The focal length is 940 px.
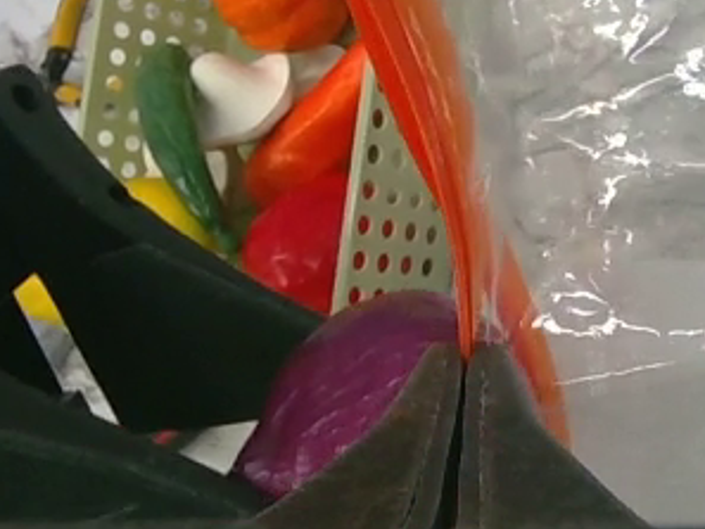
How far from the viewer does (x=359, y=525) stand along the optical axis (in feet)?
0.258

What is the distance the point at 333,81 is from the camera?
1.461 feet

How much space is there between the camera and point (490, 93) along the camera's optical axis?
43.7 cm

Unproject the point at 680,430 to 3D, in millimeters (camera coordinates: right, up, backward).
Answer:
(131, -67, -359)

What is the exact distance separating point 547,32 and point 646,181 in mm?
90

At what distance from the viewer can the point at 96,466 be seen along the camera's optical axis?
17.9cm

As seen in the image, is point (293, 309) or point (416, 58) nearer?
point (416, 58)

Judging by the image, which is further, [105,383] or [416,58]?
[105,383]

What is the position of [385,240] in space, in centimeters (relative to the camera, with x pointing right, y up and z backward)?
(1.5, 1.0, -39.9)

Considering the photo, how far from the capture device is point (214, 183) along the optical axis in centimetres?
46.5

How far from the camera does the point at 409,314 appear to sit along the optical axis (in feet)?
0.627

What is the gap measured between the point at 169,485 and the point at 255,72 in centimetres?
32.5

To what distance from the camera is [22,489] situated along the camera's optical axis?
18.3 cm

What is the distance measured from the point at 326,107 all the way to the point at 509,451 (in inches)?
14.31

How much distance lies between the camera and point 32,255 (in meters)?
0.244

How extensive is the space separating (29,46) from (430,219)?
441 millimetres

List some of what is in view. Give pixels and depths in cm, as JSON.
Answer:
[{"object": "zipper strip", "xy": [409, 46], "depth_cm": 13.6}]
